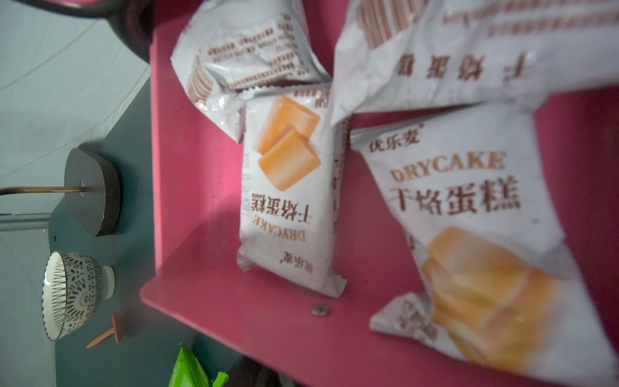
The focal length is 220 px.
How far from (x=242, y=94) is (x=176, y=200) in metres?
0.07

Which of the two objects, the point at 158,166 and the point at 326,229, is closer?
the point at 326,229

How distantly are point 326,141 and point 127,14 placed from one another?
0.10m

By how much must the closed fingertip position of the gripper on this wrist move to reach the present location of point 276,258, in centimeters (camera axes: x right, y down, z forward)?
(-1.8, -2.2, 0.2)

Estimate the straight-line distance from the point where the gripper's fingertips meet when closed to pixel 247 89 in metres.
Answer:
0.10

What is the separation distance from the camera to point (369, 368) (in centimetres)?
6.3

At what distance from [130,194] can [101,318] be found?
199mm

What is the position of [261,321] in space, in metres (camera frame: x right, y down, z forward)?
(-0.020, 0.046, 0.081)

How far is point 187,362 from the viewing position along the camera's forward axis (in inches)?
9.03

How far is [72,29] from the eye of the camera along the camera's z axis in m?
0.27

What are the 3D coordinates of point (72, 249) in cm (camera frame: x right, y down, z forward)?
(-50.0, 11.6, 44.7)

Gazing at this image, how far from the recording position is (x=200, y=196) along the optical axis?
0.13 metres

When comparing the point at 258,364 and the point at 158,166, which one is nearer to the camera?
the point at 258,364

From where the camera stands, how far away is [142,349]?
288 millimetres

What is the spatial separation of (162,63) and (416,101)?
0.380ft

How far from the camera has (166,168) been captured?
11.3 centimetres

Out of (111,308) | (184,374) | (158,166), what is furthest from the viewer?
(111,308)

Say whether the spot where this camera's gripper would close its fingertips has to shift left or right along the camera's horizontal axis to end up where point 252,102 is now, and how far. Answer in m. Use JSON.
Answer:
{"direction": "left", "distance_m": 0.027}

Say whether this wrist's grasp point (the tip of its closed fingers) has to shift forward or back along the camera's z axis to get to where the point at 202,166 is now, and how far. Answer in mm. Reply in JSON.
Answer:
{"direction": "forward", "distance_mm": 30}

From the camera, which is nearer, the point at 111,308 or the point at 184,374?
the point at 184,374

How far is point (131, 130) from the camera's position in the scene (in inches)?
13.98

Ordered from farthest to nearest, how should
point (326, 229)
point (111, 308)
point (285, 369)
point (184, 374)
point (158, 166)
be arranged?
1. point (111, 308)
2. point (184, 374)
3. point (158, 166)
4. point (326, 229)
5. point (285, 369)

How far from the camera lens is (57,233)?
1.649 feet

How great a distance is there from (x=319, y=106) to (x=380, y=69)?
0.081 feet

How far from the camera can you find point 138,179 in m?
0.33

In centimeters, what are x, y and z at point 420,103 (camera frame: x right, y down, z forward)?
(3.0, -2.3, 6.3)
